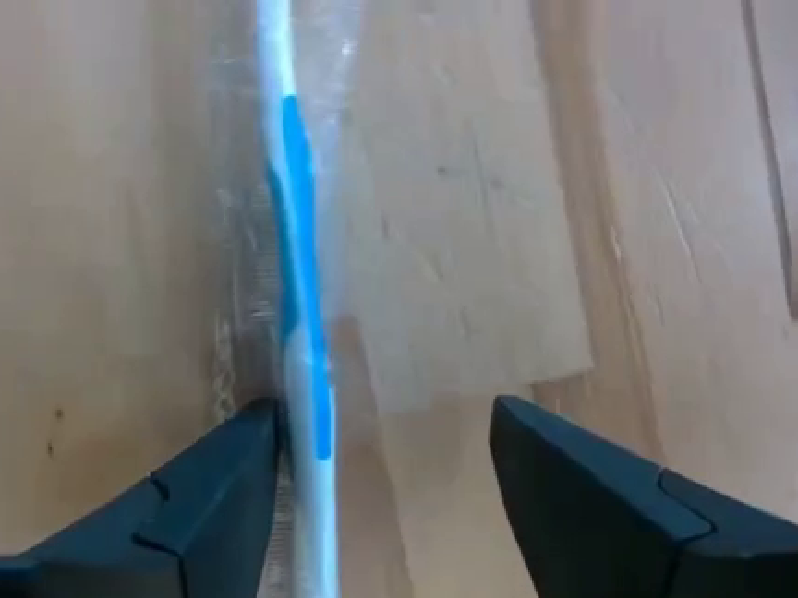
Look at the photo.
> What's the distance from the claw tips to the wrapped toothbrush at pixel column 300, row 351? [cm] Answer in a sentence.
The separation between the fingertips and the wrapped toothbrush at pixel column 300, row 351 measures 2.3 centimetres.
